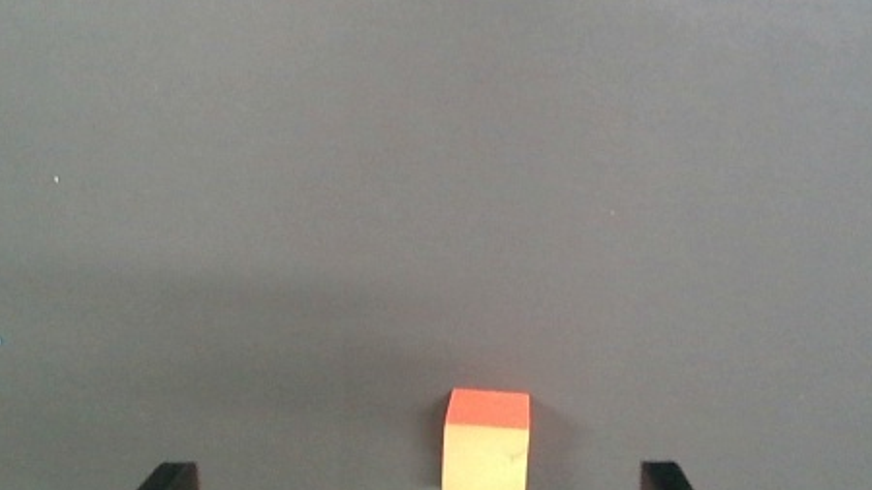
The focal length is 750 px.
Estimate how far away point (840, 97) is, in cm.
52.0
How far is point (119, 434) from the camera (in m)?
0.62
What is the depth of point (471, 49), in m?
0.54
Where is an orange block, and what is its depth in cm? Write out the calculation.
Pixel: (485, 423)
Edge pixels: (445, 445), (528, 451)
Size in pixels = √((528 − 445)² + (451 − 445)²) = 83 px
Actual size ≈ 5.9 cm
Distance = focal length × actual size / size in pixels = 750 × 5.9 / 83 = 53.3 cm
